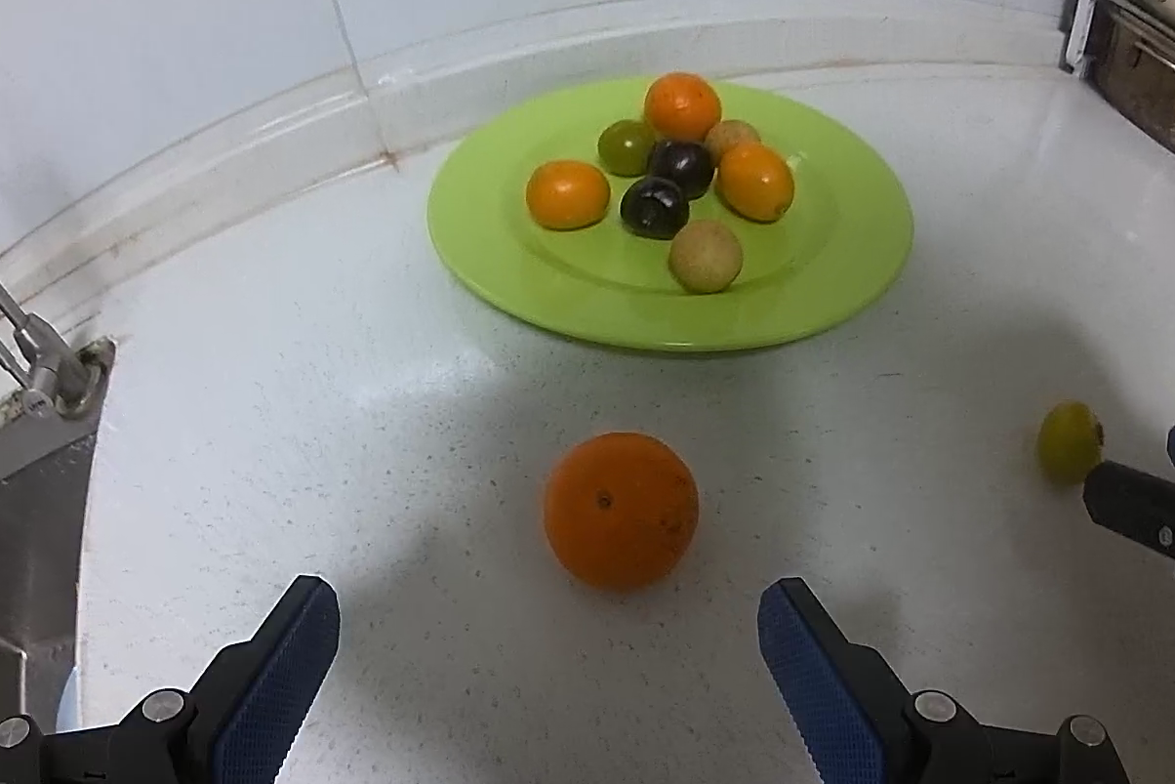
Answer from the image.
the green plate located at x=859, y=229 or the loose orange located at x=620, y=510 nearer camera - the loose orange
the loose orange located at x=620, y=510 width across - 3.9 cm
